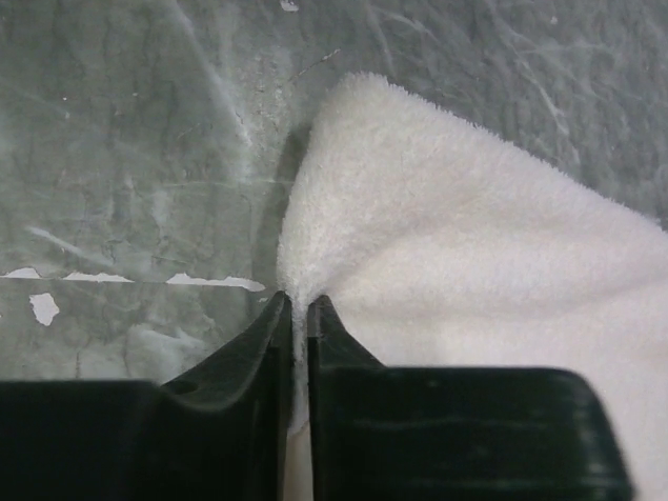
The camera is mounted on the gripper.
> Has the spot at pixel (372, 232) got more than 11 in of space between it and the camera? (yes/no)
no
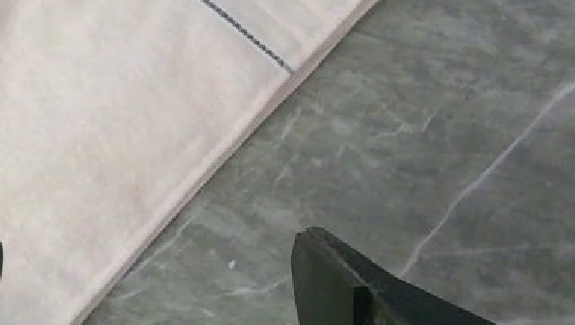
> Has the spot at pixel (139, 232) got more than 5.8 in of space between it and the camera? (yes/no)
yes
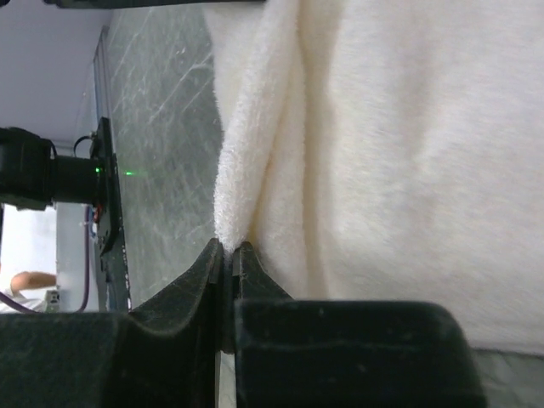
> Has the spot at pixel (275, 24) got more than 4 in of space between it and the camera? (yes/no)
yes
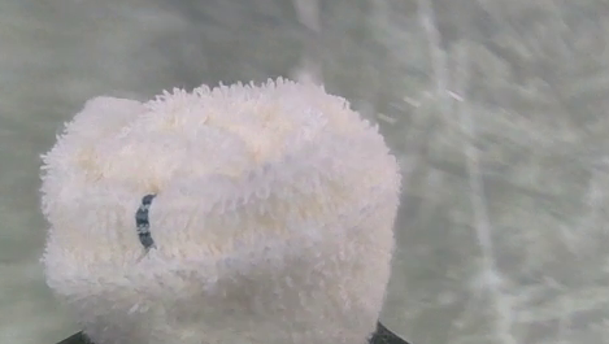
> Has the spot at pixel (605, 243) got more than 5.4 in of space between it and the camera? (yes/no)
yes
